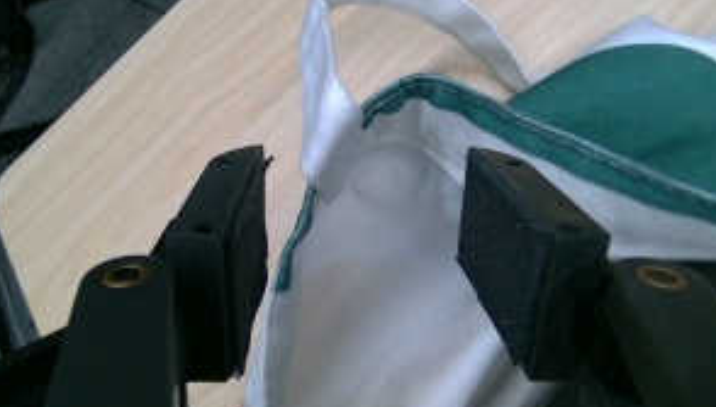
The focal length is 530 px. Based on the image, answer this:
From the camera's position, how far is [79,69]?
1.24 m

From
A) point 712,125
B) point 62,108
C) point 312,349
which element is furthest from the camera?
point 62,108

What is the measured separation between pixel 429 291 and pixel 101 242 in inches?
8.88

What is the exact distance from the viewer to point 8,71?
4.168 feet

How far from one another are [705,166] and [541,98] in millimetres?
56

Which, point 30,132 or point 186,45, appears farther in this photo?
point 30,132

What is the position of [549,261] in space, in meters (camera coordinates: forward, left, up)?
(0.080, -0.028, -0.009)

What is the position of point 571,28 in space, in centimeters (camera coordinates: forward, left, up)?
(27.4, -10.9, 9.0)

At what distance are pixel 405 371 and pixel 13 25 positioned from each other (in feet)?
4.79

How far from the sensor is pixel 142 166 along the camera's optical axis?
1.114 ft

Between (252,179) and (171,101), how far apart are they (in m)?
0.28

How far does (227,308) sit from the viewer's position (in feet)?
0.27

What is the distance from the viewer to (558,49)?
0.27 metres

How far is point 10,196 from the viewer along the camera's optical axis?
0.37 m

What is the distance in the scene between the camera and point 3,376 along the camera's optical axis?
65 millimetres

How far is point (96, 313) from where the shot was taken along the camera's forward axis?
63 millimetres

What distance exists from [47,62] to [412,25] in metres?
1.29

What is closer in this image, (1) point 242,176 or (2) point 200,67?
(1) point 242,176

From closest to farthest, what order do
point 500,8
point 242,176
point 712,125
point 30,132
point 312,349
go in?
1. point 242,176
2. point 712,125
3. point 312,349
4. point 500,8
5. point 30,132

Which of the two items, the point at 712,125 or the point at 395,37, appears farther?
the point at 395,37

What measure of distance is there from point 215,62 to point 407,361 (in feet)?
0.74

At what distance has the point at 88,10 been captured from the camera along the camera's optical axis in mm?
1269

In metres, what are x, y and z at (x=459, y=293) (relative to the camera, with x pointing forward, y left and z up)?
(0.233, -0.043, -0.039)
